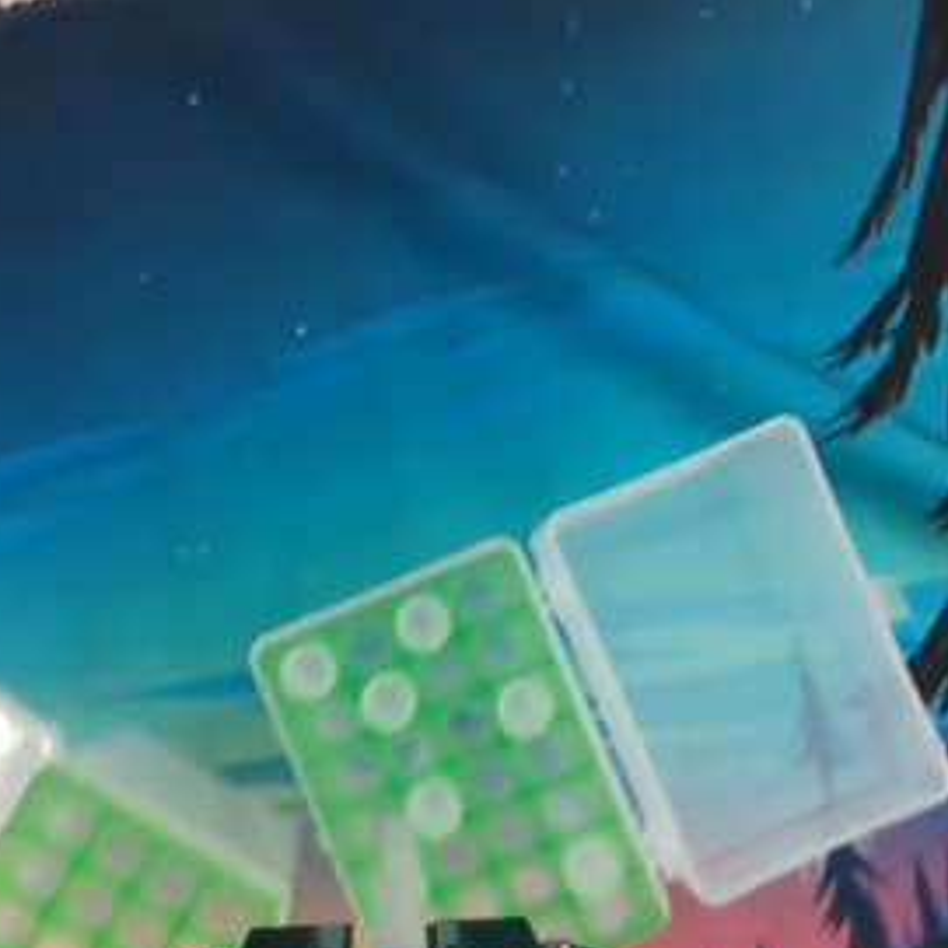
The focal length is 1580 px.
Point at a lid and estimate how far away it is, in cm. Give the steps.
Location: (767, 725)
Endpoints: (655, 473), (820, 851)
Span in pixels = √((820 − 655)² + (851 − 473)²) = 412 px
Actual span ≈ 15.6 cm
Distance = focal length × actual span ÷ span in pixels = 1580 × 15.6 ÷ 412 = 59.8 cm
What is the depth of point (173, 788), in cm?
60.2
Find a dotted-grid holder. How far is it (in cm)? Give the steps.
Location: (418, 687)
Endpoints: (327, 839), (588, 730)
Span in pixels = √((588 − 327)² + (839 − 730)²) = 283 px
Actual span ≈ 8.4 cm
Distance = focal length × actual span ÷ span in pixels = 1580 × 8.4 ÷ 283 = 46.9 cm
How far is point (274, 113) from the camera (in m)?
0.602
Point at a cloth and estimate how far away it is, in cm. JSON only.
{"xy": [148, 299], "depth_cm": 60.2}
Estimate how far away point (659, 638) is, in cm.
60.1
